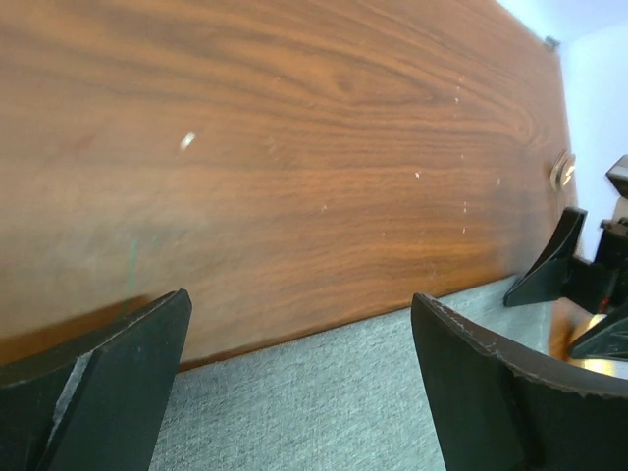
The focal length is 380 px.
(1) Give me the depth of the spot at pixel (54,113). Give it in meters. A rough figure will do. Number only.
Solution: 0.14
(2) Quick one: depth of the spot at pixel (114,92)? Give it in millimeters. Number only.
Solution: 152
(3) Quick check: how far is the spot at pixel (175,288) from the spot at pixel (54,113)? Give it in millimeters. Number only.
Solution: 80
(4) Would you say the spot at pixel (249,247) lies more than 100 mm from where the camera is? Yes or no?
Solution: Yes
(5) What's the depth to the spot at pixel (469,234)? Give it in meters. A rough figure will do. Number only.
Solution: 0.36
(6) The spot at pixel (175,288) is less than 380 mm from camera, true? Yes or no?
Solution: Yes
